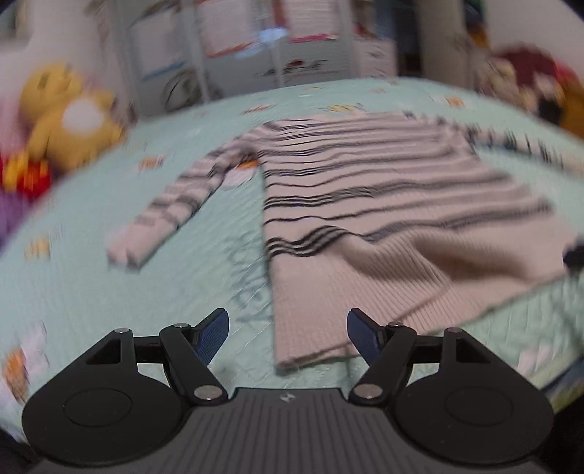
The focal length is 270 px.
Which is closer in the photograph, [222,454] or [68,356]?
[222,454]

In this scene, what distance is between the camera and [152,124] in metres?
1.198

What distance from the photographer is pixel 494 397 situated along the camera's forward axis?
4.5cm

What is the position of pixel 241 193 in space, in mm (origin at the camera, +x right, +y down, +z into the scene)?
(-67, -79, 384)

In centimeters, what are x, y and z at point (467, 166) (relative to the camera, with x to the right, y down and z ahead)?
(26.2, -11.8, 32.1)

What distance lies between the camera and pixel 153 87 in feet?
6.274

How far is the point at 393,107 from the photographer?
2.347ft

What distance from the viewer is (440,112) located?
649mm

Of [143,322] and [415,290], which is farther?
[143,322]

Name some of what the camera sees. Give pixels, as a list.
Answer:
- smaller red-and-yellow plush toy (22, 171)

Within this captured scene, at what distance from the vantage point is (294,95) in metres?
1.040

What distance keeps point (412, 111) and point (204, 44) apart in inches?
79.92

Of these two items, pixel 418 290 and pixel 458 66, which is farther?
pixel 458 66

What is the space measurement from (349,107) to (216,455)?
0.877m

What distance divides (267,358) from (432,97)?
3.582ft

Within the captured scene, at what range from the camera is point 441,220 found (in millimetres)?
237

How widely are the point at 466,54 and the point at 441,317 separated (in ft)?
9.828

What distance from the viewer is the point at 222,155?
18.02 inches
